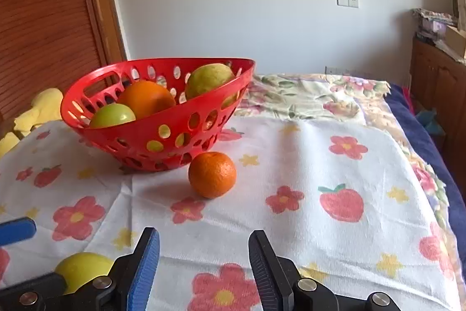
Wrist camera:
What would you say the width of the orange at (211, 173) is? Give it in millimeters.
The orange at (211, 173): about 44 mm.
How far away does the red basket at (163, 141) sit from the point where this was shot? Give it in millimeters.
Around 230 mm.
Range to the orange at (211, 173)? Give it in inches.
About 9.0 in.
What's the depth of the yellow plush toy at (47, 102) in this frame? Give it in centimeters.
That's 68.0 cm.
